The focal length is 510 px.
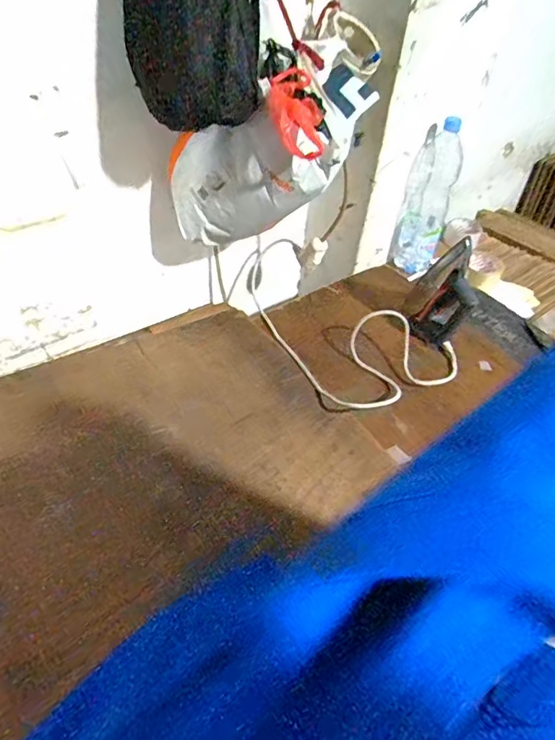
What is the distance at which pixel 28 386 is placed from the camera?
0.881m

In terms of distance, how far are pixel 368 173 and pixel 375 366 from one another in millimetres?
389

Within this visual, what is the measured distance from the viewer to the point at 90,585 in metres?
0.668

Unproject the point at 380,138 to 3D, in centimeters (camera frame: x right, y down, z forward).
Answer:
(19.5, -43.9, 95.7)

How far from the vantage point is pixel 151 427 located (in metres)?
0.832

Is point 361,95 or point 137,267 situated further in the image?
point 137,267

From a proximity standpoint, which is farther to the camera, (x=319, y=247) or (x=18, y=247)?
(x=319, y=247)

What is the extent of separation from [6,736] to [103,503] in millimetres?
284

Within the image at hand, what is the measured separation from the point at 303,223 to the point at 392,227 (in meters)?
0.213

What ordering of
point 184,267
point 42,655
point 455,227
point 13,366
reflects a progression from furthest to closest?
1. point 455,227
2. point 184,267
3. point 13,366
4. point 42,655

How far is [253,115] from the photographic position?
2.254ft

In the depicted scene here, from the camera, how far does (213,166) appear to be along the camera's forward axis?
2.534 ft

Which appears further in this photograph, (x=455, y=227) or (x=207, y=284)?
(x=455, y=227)

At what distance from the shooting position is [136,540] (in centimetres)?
71.9

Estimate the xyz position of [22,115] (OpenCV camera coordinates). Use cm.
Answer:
(-36.5, -36.4, 72.4)

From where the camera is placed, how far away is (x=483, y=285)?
1153 mm

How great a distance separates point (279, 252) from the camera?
50.36 inches

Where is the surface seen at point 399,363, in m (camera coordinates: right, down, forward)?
(0.230, -0.012, 0.954)

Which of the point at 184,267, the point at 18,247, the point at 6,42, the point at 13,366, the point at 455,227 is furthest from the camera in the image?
the point at 455,227

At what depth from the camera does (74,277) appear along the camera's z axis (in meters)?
0.921

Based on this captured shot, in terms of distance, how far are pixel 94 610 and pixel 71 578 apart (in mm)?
54

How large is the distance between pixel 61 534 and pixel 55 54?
26.26 inches

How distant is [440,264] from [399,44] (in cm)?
38.0
